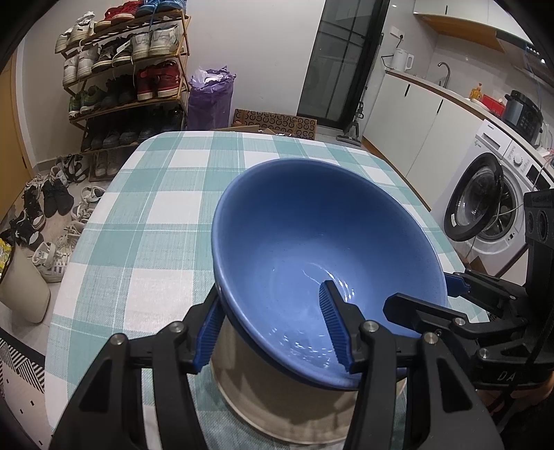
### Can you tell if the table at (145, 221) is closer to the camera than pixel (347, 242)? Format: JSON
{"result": false}

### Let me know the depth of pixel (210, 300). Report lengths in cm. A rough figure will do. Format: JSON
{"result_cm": 9}

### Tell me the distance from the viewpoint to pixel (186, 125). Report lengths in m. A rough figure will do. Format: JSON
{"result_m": 0.84}

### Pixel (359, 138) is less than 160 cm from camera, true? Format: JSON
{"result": false}

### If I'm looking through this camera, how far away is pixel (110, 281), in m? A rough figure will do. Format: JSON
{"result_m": 0.19}

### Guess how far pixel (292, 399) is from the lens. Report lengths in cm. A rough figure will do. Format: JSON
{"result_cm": 14}

